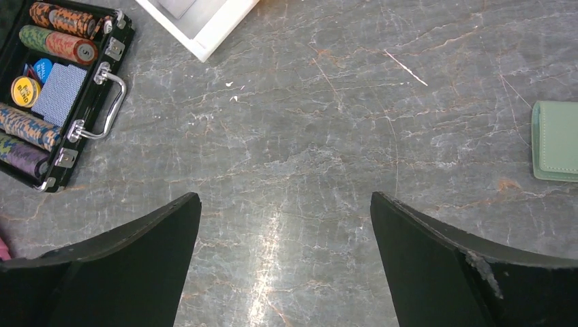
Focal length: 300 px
How far is the green card holder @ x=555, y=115 beyond where the jaws currently end, along the gripper axis?
13 centimeters
left or right to line up w/ the green card holder?
Right
